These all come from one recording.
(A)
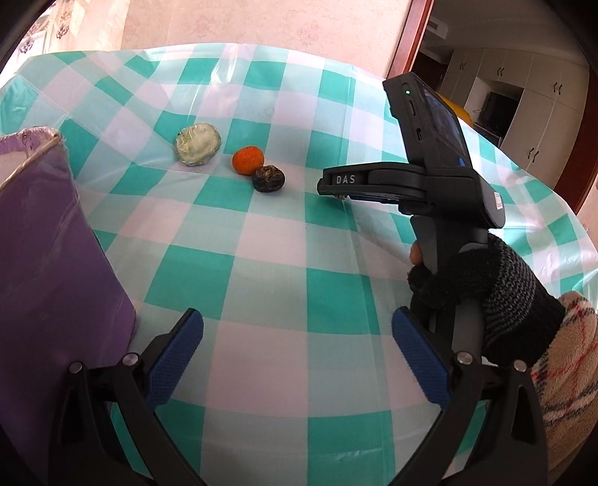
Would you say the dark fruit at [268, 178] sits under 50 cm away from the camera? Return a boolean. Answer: true
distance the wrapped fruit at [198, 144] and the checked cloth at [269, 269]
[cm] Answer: 18.5 cm
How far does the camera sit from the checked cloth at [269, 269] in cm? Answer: 17.5 cm
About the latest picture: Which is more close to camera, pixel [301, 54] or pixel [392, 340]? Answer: pixel [392, 340]
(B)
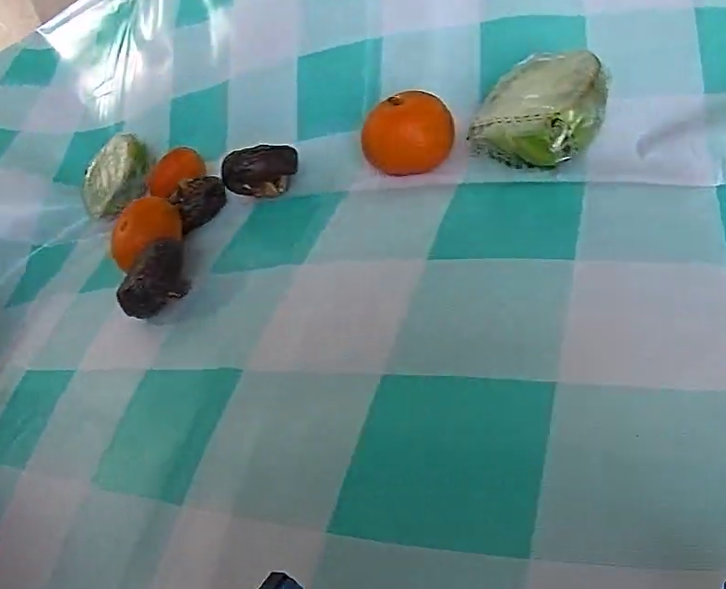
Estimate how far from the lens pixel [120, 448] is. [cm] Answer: 20.6 cm
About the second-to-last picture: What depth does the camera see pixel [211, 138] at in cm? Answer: 24.6 cm
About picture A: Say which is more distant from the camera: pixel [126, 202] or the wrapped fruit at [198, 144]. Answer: the wrapped fruit at [198, 144]
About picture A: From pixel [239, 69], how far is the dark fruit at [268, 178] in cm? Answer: 20.9 cm
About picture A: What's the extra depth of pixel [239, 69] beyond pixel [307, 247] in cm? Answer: 6.7 cm
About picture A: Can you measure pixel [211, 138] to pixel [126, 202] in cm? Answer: 12.7 cm
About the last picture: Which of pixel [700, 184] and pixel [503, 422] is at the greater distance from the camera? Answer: pixel [700, 184]
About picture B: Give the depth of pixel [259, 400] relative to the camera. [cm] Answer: 19.6 cm
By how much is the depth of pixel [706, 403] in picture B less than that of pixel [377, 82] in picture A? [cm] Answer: 15.7 cm
